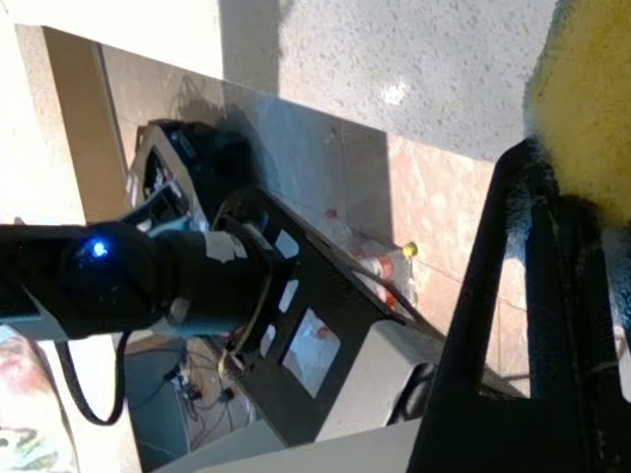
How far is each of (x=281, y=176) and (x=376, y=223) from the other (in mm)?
480

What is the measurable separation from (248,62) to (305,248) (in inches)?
6.21

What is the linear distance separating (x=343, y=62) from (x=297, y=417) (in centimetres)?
29.4

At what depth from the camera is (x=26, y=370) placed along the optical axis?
5.591ft

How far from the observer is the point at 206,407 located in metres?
3.849

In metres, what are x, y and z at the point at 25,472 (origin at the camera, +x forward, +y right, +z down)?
(1.732, -0.566, 0.473)

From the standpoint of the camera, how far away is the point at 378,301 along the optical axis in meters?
0.596

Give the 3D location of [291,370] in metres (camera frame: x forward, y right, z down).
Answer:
(0.655, -0.016, 0.109)

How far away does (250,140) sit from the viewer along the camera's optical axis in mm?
2615

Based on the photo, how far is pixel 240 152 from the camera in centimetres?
264.0

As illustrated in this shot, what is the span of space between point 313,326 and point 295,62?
0.212 metres

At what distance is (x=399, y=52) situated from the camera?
0.452 meters

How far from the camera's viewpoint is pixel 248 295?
66.6cm

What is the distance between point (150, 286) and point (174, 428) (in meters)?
3.764

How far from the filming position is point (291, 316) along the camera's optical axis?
662 mm

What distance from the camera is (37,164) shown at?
1.294 meters

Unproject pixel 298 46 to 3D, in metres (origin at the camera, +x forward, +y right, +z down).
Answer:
(0.544, -0.010, -0.132)
